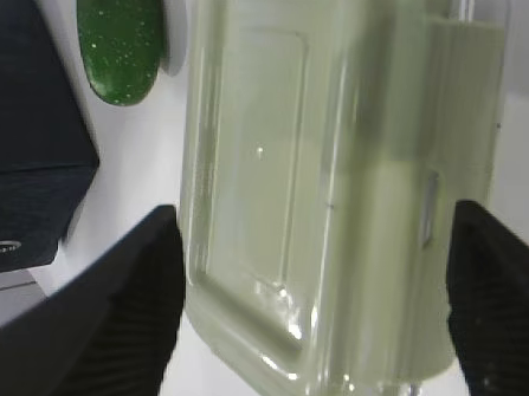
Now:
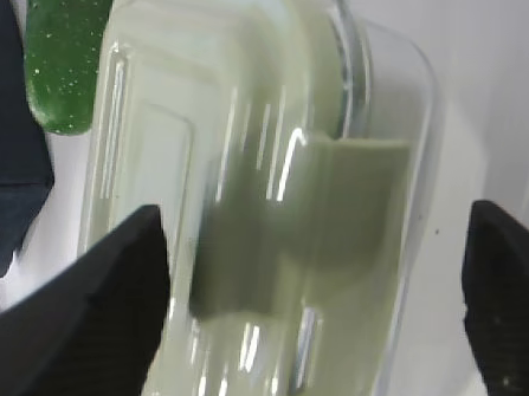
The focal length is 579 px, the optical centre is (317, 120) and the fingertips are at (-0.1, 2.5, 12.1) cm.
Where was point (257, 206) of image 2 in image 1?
[380, 91]
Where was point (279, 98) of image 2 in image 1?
out of view
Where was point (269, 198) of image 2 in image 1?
[393, 76]
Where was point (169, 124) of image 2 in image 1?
[278, 42]
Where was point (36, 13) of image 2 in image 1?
out of view
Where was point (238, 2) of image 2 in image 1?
out of view
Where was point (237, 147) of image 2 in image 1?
[357, 41]
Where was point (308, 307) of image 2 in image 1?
[433, 167]
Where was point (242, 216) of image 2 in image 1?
[364, 104]
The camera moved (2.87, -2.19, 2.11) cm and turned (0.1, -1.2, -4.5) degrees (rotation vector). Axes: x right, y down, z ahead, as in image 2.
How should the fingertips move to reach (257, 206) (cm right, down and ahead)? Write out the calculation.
Same point in image 1: (380, 91)
Lens distortion: small
Without the rotation = (380, 91) rotated by (-0.1, 1.2, 4.5) degrees = (394, 97)
Parallax in x = 394 − 257 = 137 px
Pixels from centre = 394 − 317 = 77 px
Depth = (focal length × move right − pixels from centre × move ahead) / parallax = (579 × 2.87 − 77 × 2.11) / 137 = (1661.73 − 162.47) / 137 = 1499.26 / 137 = 10.9 cm
Right of the camera = (x − centre x) × depth / focal length = (257 − 317) × 10.9 / 579 = -1.1 cm
Down from the camera = (y − centre y) × depth / focal length = (206 − 120) × 10.9 / 579 = 1.6 cm
Offset = (right, down, depth) − fingertips = (-1.1, 1.6, 10.9) − (-0.1, 2.5, 12.1) = (-1.0, -0.9, -1.2) cm
Between the fingers? maybe
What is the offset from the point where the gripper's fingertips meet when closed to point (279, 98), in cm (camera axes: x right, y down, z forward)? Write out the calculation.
Same point in image 1: out of view, so can't triangulate
Estimated depth ≈ 10.3 cm
Right of the camera = (x − centre x) × depth / focal length = (279 − 317) × 10.3 / 579 = -0.7 cm
Down from the camera = (y − centre y) × depth / focal length = (98 − 120) × 10.3 / 579 = -0.4 cm
Offset = (right, down, depth) − fingertips = (-0.7, -0.4, 10.3) − (-0.1, 2.5, 12.1) = (-0.6, -2.9, -1.8) cm
Between the fingers? no
